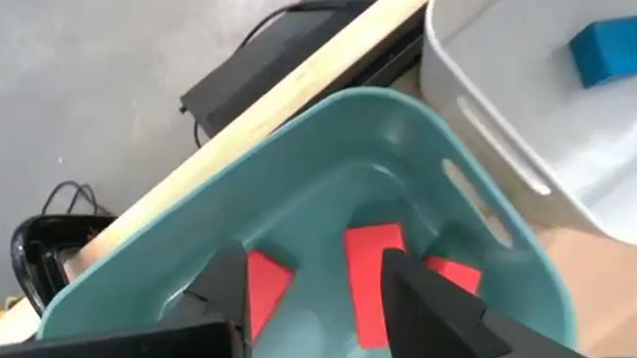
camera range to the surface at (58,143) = 46.7 inches
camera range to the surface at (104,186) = 45.7 inches
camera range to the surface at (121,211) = 45.1 inches
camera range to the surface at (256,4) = 46.4 inches
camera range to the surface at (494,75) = 10.3 inches
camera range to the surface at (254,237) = 10.2 inches
